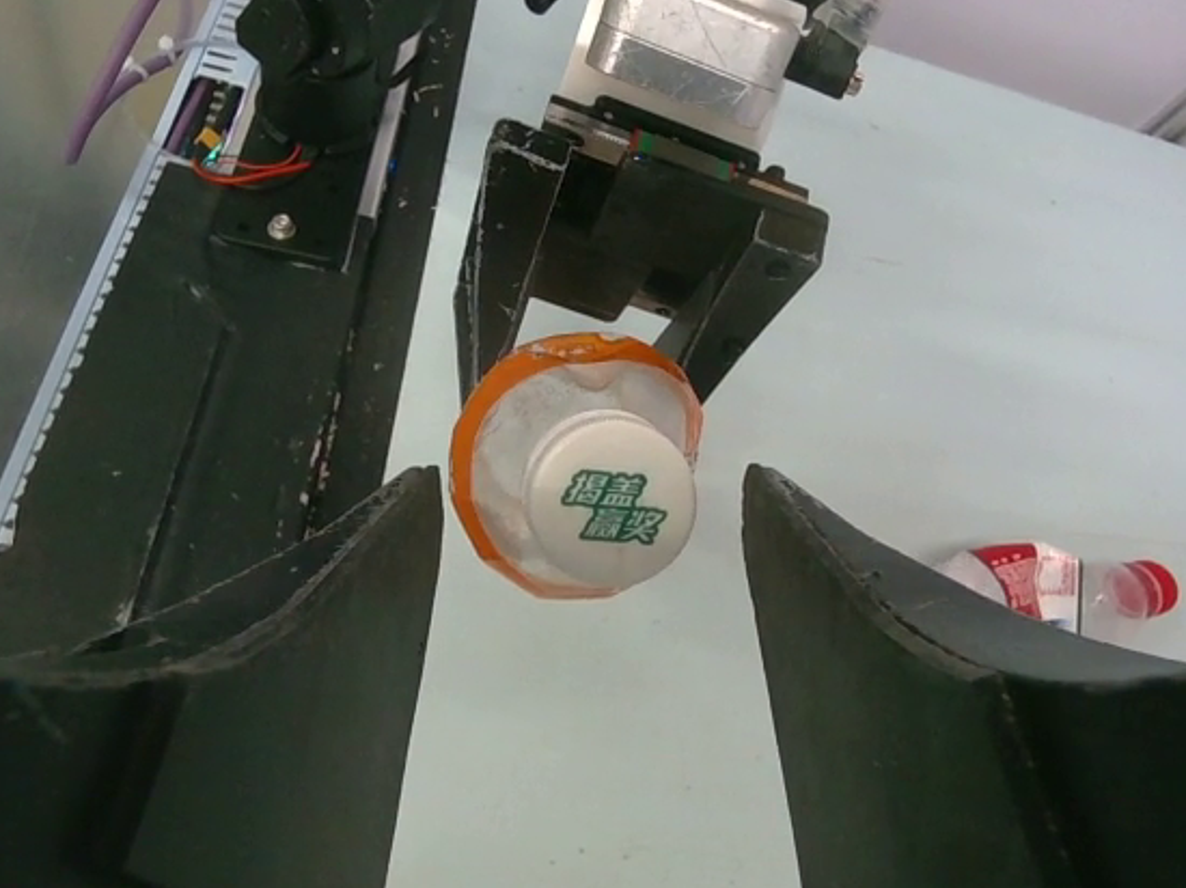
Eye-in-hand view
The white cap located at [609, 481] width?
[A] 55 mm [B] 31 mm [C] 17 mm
[B] 31 mm
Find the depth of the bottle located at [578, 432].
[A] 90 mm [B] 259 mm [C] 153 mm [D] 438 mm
[C] 153 mm
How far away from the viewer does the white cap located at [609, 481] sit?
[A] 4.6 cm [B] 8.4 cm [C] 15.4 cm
[C] 15.4 cm
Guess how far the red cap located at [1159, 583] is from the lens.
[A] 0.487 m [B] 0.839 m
[A] 0.487 m
